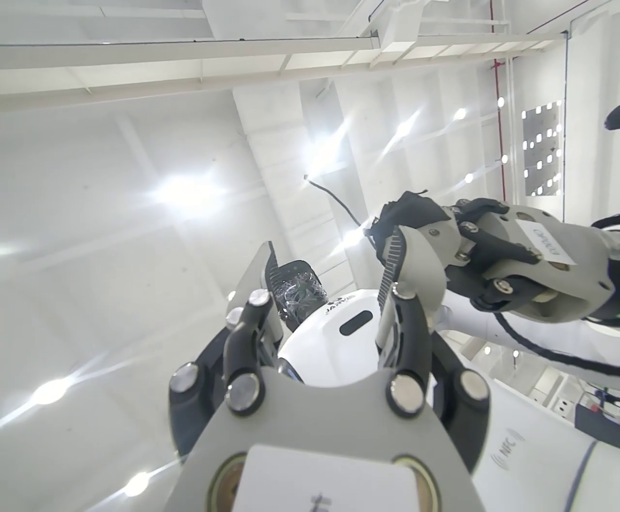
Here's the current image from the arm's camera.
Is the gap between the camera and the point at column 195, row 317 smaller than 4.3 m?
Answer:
yes
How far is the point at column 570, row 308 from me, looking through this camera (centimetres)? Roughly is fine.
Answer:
Looks like 14 cm.
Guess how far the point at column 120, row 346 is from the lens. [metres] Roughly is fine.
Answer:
Close to 2.09 m.
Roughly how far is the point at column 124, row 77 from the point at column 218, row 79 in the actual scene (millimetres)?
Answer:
roughly 672 mm
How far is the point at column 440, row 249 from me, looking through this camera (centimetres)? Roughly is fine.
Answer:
The camera is 16 cm from the point at column 440, row 249.
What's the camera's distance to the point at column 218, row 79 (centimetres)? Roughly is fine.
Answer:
Around 195 cm.
